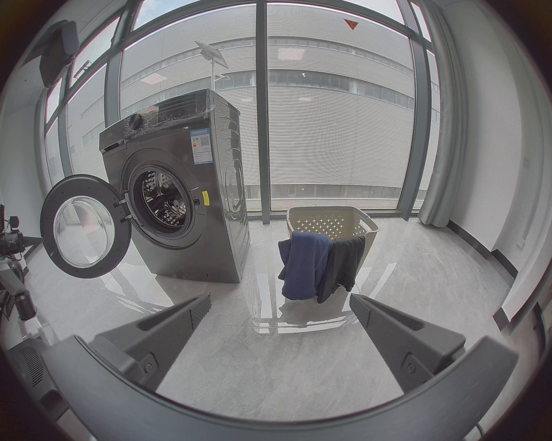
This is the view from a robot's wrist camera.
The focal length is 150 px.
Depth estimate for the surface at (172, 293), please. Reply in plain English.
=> About 64.6 cm from the camera.
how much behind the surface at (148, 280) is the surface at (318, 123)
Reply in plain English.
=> 30.6 cm farther.
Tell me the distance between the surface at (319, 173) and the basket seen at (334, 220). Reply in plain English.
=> Close to 60.7 cm.
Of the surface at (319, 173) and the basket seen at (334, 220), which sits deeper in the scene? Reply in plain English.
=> The surface at (319, 173) lies farther out.
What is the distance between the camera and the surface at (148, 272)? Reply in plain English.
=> Roughly 75.0 cm.
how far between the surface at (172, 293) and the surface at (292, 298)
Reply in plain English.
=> It comes to 62.7 cm.
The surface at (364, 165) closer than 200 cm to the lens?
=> Yes
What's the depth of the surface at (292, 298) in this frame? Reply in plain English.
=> The depth is 59.0 cm.
